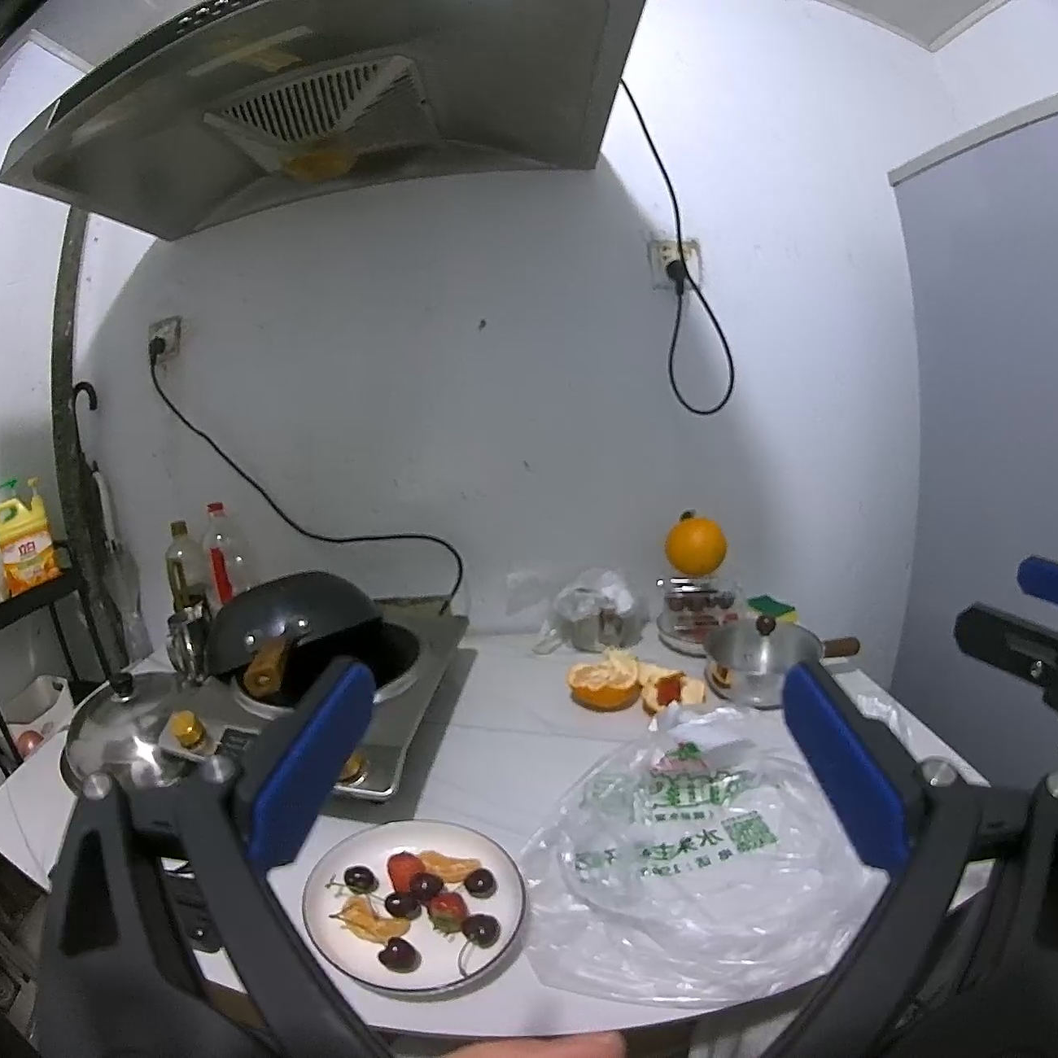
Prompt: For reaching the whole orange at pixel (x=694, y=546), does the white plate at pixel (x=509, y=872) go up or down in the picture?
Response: up

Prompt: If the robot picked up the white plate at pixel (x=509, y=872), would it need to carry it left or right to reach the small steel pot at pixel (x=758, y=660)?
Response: right

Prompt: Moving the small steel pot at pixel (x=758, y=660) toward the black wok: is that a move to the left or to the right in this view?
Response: left

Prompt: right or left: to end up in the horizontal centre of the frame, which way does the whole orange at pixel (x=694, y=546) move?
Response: left

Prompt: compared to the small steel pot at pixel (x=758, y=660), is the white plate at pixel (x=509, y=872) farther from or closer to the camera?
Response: closer

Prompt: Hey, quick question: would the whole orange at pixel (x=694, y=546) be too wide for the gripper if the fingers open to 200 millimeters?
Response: No.

